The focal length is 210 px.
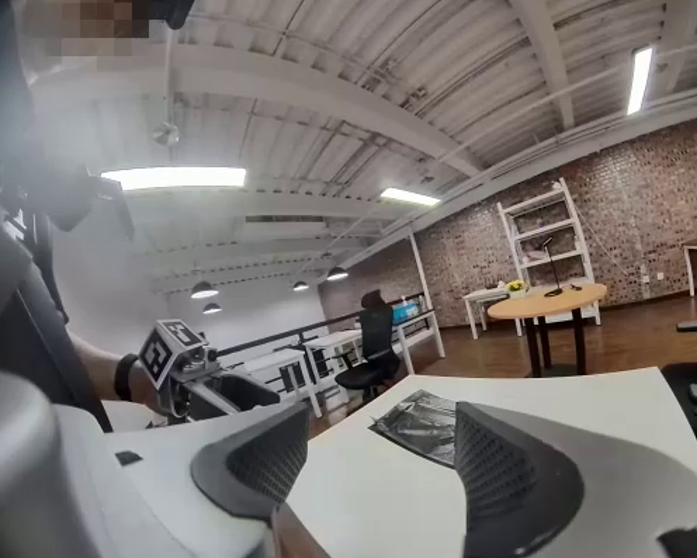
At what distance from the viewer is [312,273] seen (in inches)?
268.40

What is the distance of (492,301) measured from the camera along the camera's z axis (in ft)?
11.36

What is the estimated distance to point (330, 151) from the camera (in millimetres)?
2479

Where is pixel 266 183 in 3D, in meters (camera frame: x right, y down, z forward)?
(-1.161, -1.322, 2.801)

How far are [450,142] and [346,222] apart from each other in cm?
276.1

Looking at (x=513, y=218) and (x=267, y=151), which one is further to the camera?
(x=513, y=218)

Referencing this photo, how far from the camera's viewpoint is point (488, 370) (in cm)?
192.1

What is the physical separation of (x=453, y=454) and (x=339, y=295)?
22.549 ft

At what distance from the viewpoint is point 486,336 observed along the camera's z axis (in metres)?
2.98

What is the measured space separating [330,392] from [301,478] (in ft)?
8.68

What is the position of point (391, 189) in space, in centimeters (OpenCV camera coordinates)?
(52.9, -117.0, 259.6)

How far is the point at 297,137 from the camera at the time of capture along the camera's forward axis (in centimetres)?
212.9

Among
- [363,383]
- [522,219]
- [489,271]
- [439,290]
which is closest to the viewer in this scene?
[363,383]

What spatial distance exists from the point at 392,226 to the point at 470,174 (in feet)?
7.07

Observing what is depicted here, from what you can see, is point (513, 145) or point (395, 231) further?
point (395, 231)

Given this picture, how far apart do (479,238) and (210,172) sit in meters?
4.09

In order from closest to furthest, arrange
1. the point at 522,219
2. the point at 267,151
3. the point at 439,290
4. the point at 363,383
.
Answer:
the point at 363,383 → the point at 267,151 → the point at 522,219 → the point at 439,290

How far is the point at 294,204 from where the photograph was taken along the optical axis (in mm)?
3203

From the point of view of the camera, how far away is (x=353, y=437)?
48.2 cm

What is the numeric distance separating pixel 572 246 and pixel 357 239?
195.78 inches

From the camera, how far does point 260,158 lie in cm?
229.7

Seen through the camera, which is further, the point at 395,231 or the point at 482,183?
the point at 395,231

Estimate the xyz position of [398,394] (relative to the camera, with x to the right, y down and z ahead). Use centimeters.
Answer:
(16.6, 40.4, 66.5)
